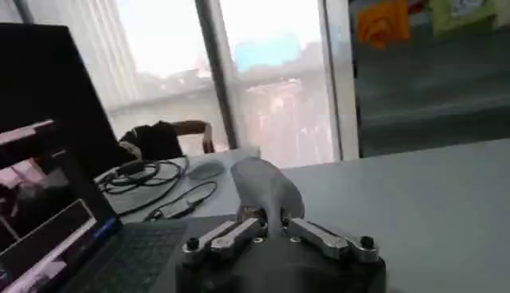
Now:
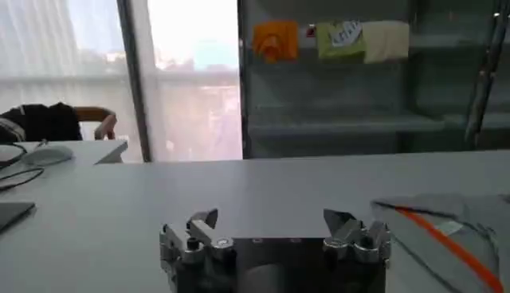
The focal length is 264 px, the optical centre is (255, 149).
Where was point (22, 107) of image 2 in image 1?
[135, 130]
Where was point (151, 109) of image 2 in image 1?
[237, 115]
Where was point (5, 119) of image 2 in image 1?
[126, 141]
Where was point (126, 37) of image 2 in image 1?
[209, 50]
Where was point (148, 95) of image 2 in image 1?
[234, 102]
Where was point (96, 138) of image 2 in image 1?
[205, 148]
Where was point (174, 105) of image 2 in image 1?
[260, 108]
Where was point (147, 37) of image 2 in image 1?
[229, 47]
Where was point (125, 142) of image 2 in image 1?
[259, 148]
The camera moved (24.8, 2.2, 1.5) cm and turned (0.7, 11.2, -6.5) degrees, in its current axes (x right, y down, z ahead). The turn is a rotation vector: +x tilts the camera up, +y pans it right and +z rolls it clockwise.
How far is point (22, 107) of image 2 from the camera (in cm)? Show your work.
Same point in image 1: (135, 130)
Lens distortion: small
Without the rotation = (135, 130) rotated by (-0.7, -11.2, 6.5) degrees = (69, 113)
Disparity in x = 69 − 22 = 47 px
Pixels from centre = 69 − 255 = -186 px
Depth = (focal length × move right − pixels from centre × move ahead) / disparity = (264 × 24.8 − (-186) × 1.5) / 47 = (6547.2 − (-279)) / 47 = 6826.2 / 47 = 145.2 cm
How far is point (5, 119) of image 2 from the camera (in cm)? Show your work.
Same point in image 1: (126, 141)
Lens distortion: small
Without the rotation = (126, 141) rotated by (-0.7, -11.2, 6.5) degrees = (56, 124)
Disparity in x = 56 − 5 = 51 px
Pixels from centre = 56 − 255 = -199 px
Depth = (focal length × move right − pixels from centre × move ahead) / disparity = (264 × 24.8 − (-199) × 1.5) / 51 = (6547.2 − (-298.5)) / 51 = 6845.7 / 51 = 134.2 cm
